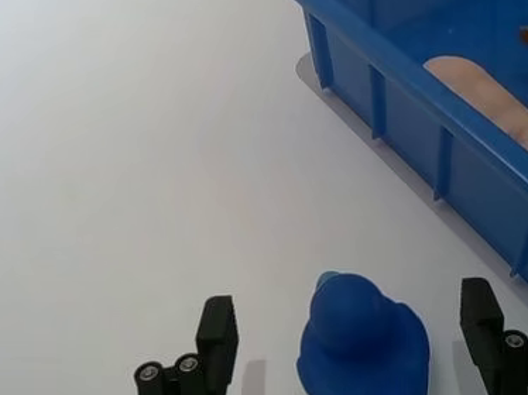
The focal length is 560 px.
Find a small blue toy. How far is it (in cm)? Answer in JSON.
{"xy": [363, 346], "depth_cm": 16.8}
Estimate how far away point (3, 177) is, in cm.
28.4
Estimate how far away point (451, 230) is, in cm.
24.1
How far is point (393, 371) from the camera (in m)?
0.172
